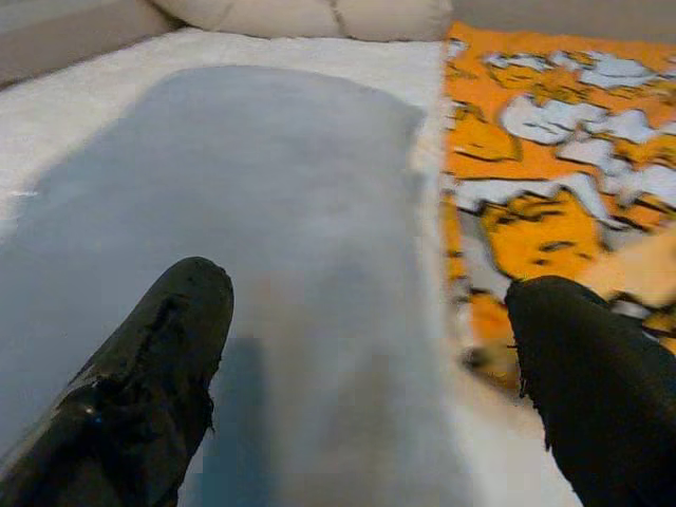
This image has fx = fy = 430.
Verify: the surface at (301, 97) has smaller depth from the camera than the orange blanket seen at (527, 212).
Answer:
Yes
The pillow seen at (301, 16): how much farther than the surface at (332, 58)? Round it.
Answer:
0.14 m
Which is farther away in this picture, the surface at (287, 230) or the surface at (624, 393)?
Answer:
The surface at (287, 230)
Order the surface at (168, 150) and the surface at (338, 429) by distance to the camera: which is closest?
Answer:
The surface at (338, 429)
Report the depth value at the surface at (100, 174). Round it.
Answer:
0.19 m
